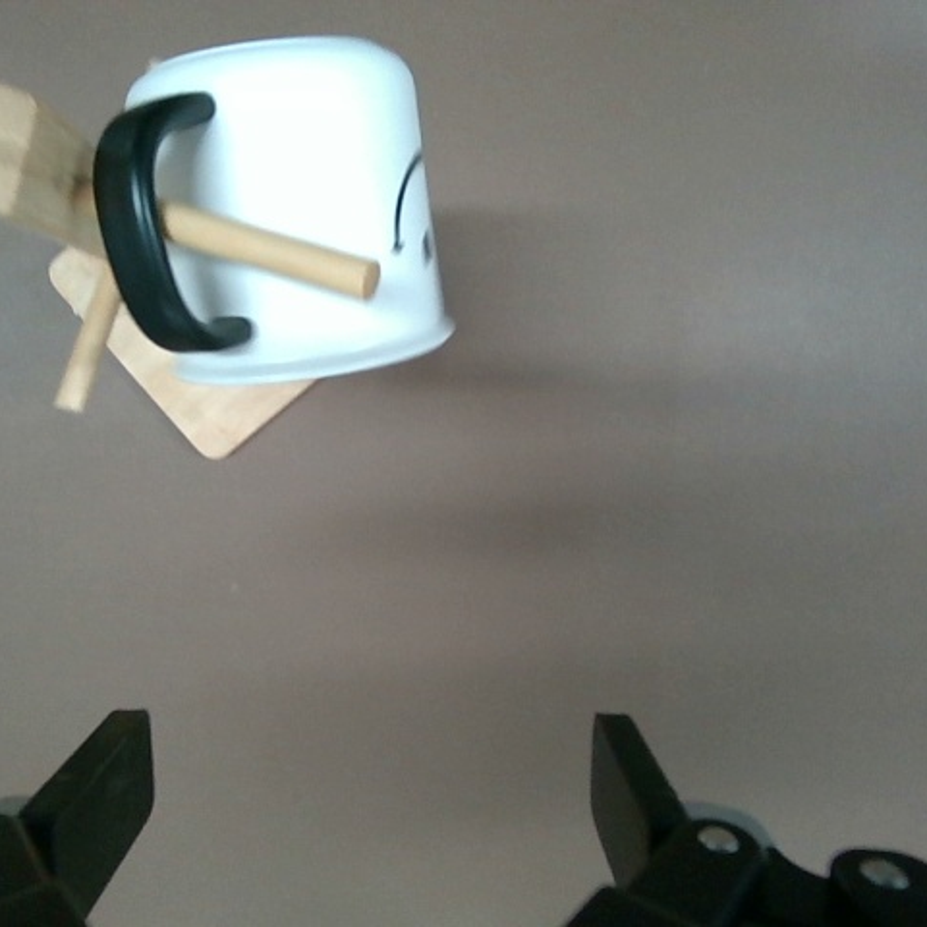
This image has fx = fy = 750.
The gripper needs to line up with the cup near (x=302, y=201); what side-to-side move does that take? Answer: Left 18 millimeters.
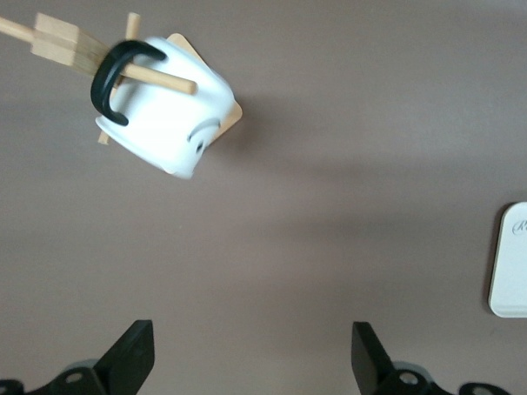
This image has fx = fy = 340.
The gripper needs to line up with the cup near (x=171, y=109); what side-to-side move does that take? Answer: Left 70 millimeters.
